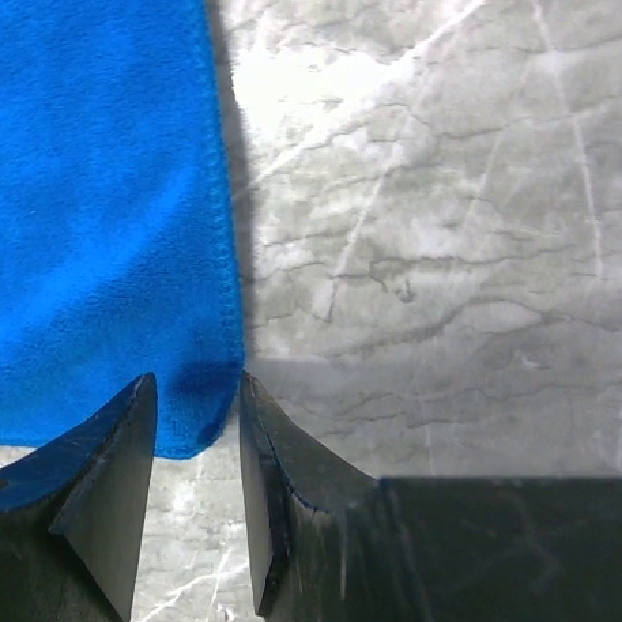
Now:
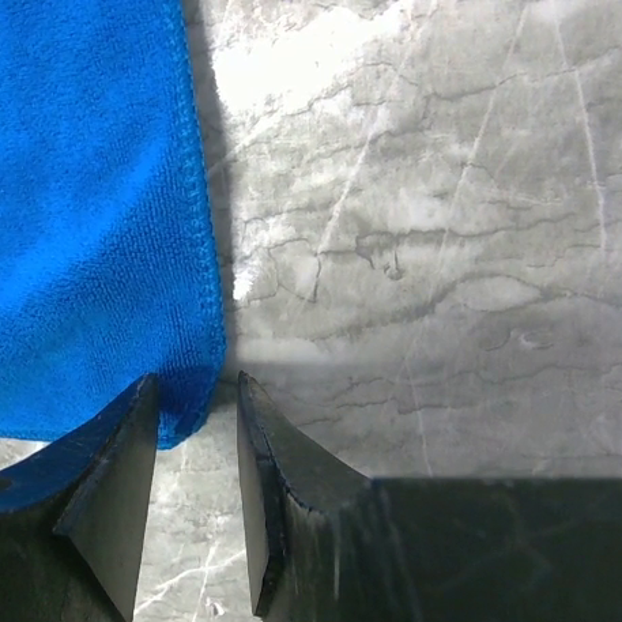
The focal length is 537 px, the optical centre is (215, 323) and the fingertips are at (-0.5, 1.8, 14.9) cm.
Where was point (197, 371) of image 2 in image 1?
[216, 385]
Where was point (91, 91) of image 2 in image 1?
[124, 122]
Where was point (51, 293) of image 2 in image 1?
[79, 309]
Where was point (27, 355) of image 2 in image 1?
[53, 368]
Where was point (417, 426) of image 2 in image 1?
[424, 440]
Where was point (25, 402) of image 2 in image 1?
[47, 412]
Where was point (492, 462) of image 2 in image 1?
[495, 473]
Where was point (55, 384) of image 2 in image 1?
[77, 395]
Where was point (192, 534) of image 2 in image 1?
[205, 541]
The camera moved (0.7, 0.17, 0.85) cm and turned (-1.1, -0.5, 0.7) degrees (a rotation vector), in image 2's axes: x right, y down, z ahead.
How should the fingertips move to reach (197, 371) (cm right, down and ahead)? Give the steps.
Match in image 1: (216, 385)
Lens distortion: small
Corrected for the turn = (216, 385) rotated by (1.1, 0.5, -0.7) degrees = (221, 375)
Parallax in x = 221 - 197 = 24 px
Pixels from centre = 221 - 215 = 6 px
Depth = (focal length × move right - pixels from centre × move ahead) / parallax = (537 × 0.7 - 6 × 0.85) / 24 = (375.9 - 5.1) / 24 = 370.8 / 24 = 15.5 cm
Right of the camera = (x - centre x) × depth / focal length = (197 - 215) × 15.5 / 537 = -0.5 cm
Down from the camera = (y - centre y) × depth / focal length = (371 - 323) × 15.5 / 537 = 1.4 cm
From the fingertips = (right, down, depth) - fingertips = (-0.5, 1.4, 15.5) - (-0.5, 1.8, 14.9) = (0.0, -0.4, 0.6) cm
If I closed now, would that point be between the fingertips? maybe
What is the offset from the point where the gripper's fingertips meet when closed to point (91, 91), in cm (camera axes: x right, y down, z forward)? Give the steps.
Match in image 1: (124, 122)
Lens distortion: small
Corrected for the turn = (124, 122) rotated by (1.1, 0.5, -0.7) degrees = (126, 112)
Parallax in x = 126 - 91 = 35 px
Pixels from centre = 126 - 215 = -89 px
Depth = (focal length × move right - pixels from centre × move ahead) / parallax = (537 × 0.7 - (-89) × 0.85) / 35 = (375.9 - (-75.65)) / 35 = 451.55 / 35 = 12.9 cm
Right of the camera = (x - centre x) × depth / focal length = (91 - 215) × 12.9 / 537 = -3.0 cm
Down from the camera = (y - centre y) × depth / focal length = (91 - 323) × 12.9 / 537 = -5.6 cm
From the fingertips = (right, down, depth) - fingertips = (-3.0, -5.6, 12.9) - (-0.5, 1.8, 14.9) = (-2.5, -7.4, -2.0) cm
If I closed now, would that point be between the fingertips? no
